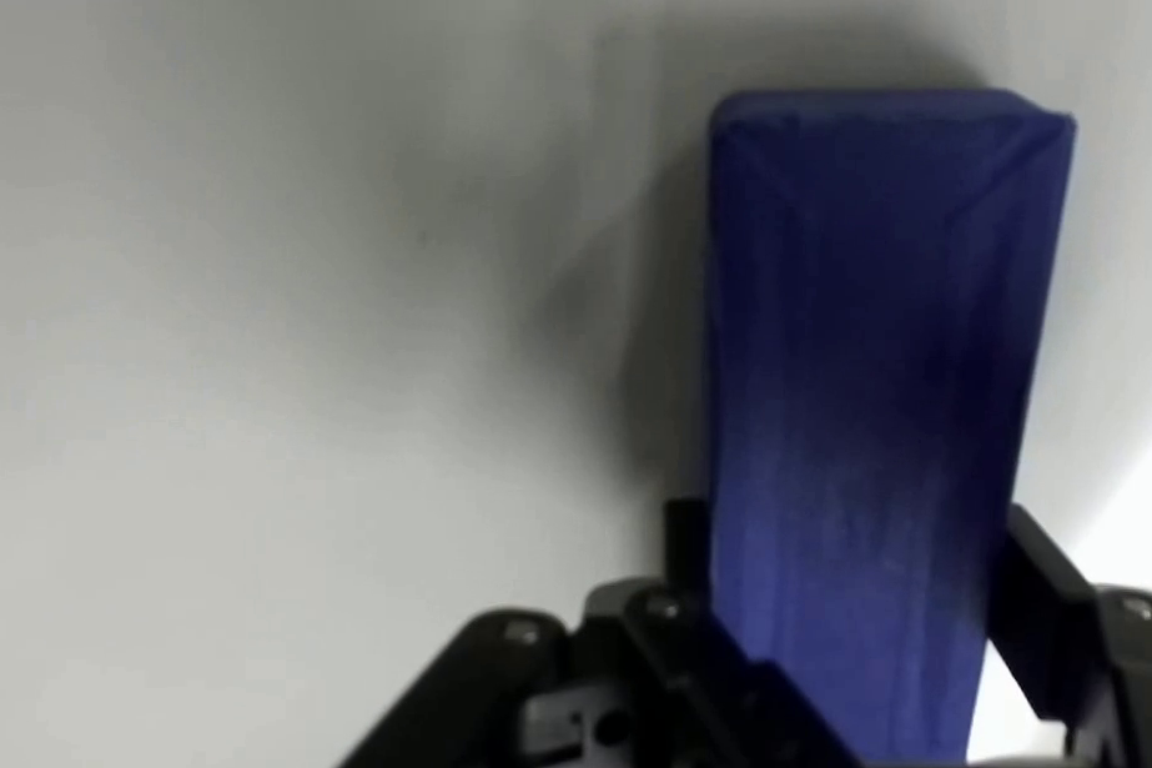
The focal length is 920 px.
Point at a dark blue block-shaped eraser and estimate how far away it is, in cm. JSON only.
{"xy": [884, 191], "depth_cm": 12.8}
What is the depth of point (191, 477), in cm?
18.4
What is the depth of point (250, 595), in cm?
19.6
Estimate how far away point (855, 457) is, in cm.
14.3
